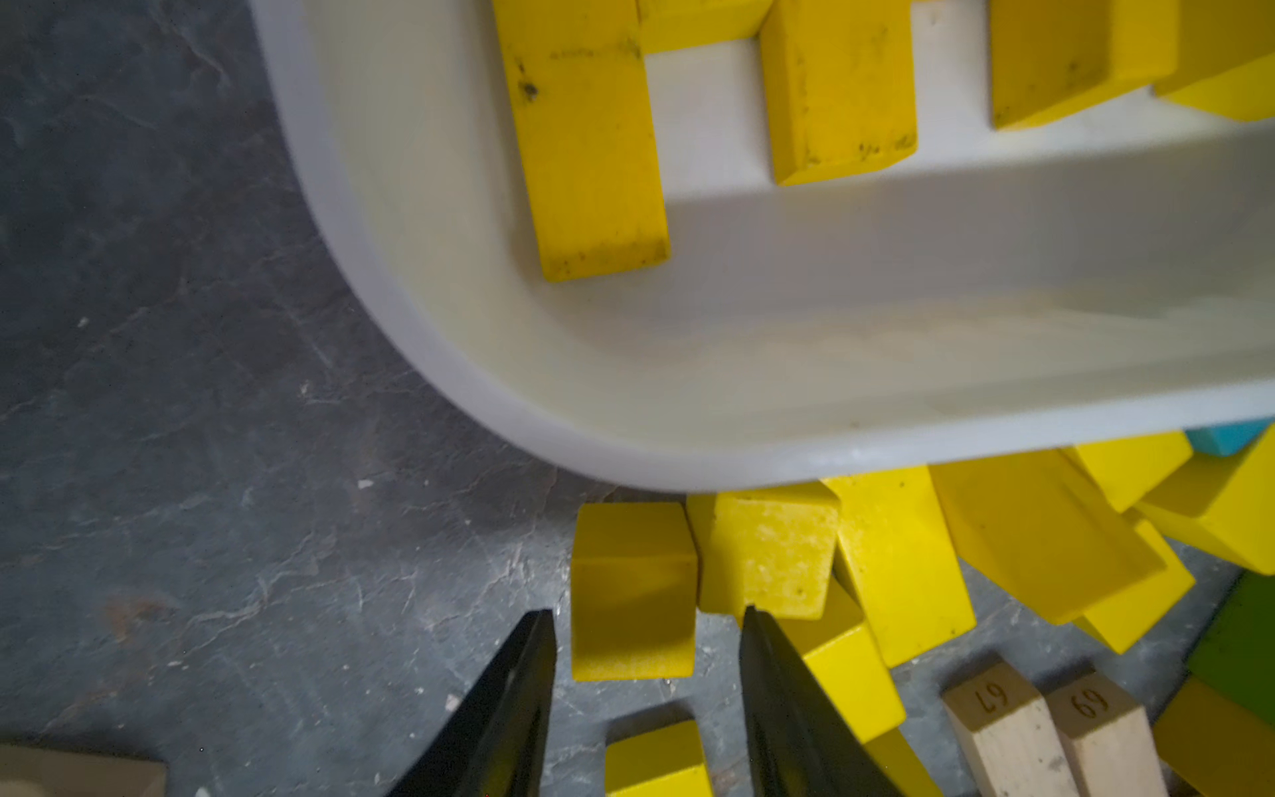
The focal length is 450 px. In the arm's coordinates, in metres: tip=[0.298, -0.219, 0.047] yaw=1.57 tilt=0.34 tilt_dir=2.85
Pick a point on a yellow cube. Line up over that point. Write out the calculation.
Yellow cube: at (632, 592)
Going straight down, the gripper lands at: (640, 617)
Offset right in the image ≈ -0.002 m
Offset up in the image ≈ 0.005 m
Image right, in the arm's axes = (cos(yaw), sin(yaw)) = (cos(1.57), sin(1.57)) = (0.001, 1.000)
Image up, in the arm's axes = (-sin(yaw), cos(yaw)) = (-1.000, 0.001)
Move = offset right × image right + offset up × image up = -0.002 × (0.001, 1.000) + 0.005 × (-1.000, 0.001) = (-0.005, -0.002) m
Target = tip + move = (0.298, -0.219) + (-0.005, -0.002) = (0.293, -0.221) m
Distance to move = √((-0.005)² + (-0.002)²) = 0.005 m
Lined up to begin with (within 0.02 m)? 0.005 < 0.02, so yes
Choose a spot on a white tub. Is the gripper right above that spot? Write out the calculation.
White tub: at (483, 393)
Going straight down, the gripper lands at: (640, 617)
Offset right in the image ≈ -0.023 m
Offset up in the image ≈ 0.055 m
Image right, in the arm's axes = (cos(yaw), sin(yaw)) = (cos(1.57), sin(1.57)) = (0.001, 1.000)
Image up, in the arm's axes = (-sin(yaw), cos(yaw)) = (-1.000, 0.001)
Move = offset right × image right + offset up × image up = -0.023 × (0.001, 1.000) + 0.055 × (-1.000, 0.001) = (-0.055, -0.023) m
Target = tip + move = (0.298, -0.219) + (-0.055, -0.023) = (0.243, -0.242) m
Distance to move = √((-0.055)² + (-0.023)²) = 0.060 m
Lined up (within 0.02 m)? 0.060 ≥ 0.02, so no
